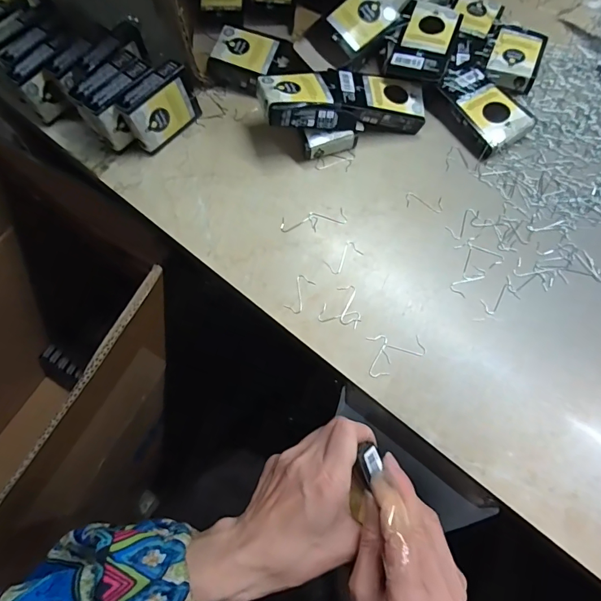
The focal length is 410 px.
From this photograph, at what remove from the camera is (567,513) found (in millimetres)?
304

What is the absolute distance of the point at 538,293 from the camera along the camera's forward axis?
36.5cm

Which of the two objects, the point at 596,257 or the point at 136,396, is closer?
the point at 596,257

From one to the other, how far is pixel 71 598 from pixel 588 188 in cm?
54.4

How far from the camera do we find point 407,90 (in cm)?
41.4

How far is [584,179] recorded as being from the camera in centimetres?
40.2

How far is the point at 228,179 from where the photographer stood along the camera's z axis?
0.410 m

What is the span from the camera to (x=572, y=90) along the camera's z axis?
0.440 metres

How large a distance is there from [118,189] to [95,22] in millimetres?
192

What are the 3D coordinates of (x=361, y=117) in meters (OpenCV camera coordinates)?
(0.060, -0.179, 0.399)

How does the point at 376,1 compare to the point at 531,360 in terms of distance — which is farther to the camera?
the point at 376,1

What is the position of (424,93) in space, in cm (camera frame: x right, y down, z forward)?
(12.8, -21.4, 42.1)

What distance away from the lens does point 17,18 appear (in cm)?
40.4

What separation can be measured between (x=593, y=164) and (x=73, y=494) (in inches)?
26.15

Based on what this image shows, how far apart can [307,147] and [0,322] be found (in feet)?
1.975

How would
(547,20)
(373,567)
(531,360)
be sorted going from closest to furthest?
(373,567), (531,360), (547,20)

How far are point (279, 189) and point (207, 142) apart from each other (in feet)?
0.326

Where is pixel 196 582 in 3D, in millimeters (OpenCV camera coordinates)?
(-67, 182, 264)

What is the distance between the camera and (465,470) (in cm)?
31.8

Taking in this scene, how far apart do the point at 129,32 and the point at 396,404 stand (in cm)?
43.7

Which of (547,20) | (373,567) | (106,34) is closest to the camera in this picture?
(373,567)

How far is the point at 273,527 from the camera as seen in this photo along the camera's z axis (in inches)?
10.84
